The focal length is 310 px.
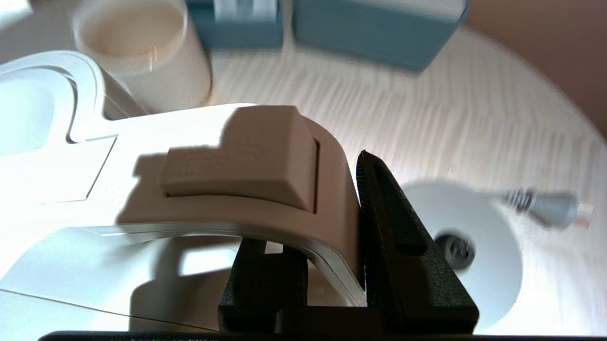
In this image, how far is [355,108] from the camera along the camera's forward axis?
33.8 centimetres

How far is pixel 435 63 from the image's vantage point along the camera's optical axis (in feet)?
1.19

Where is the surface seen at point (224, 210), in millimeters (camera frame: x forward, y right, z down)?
(69, -19, 9)

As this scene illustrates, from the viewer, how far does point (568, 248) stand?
0.991 feet

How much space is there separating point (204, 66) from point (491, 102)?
0.32 m

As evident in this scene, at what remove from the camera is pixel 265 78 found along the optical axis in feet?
1.15

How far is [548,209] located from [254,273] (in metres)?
0.33

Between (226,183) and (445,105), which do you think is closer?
(226,183)

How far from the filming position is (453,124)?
0.34 m

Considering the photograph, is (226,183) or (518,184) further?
(518,184)

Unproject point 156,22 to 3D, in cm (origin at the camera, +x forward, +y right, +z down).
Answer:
(30.1, -14.9, -14.9)

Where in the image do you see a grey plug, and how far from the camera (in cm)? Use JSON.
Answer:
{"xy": [550, 208], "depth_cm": 29.5}

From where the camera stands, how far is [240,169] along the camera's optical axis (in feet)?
0.22

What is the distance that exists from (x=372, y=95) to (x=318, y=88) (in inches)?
2.44

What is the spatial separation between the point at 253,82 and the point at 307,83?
2.39 inches

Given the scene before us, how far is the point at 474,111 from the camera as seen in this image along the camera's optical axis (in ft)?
1.14

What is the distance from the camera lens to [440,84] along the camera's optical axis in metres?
0.35
